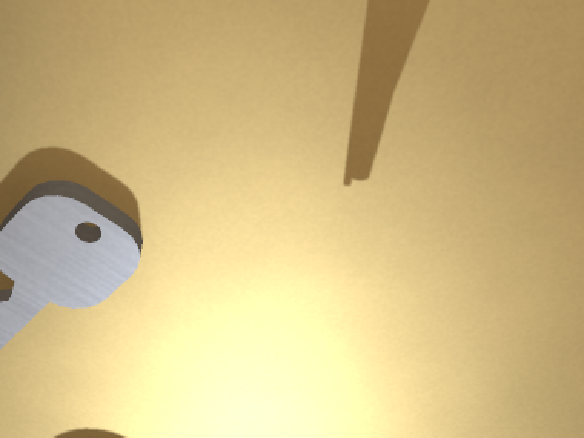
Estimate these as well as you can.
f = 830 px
- Report the depth value at the key at pixel (x=53, y=260). Round it. Use a full sentence.
- The key at pixel (x=53, y=260) appears at a camera distance of 13 centimetres.
- How far back from the lens is pixel (x=97, y=243)? Round it. Use a full sentence.
- Pixel (x=97, y=243) has a depth from the camera of 12 centimetres.
- What is the distance between the camera and pixel (x=326, y=375)? Round it. Use a full sentence.
- The camera's distance to pixel (x=326, y=375) comes out to 15 centimetres.
- What is the depth value of pixel (x=371, y=2)? Round it. Use a full sentence.
- From the lens, pixel (x=371, y=2) is about 11 centimetres away.
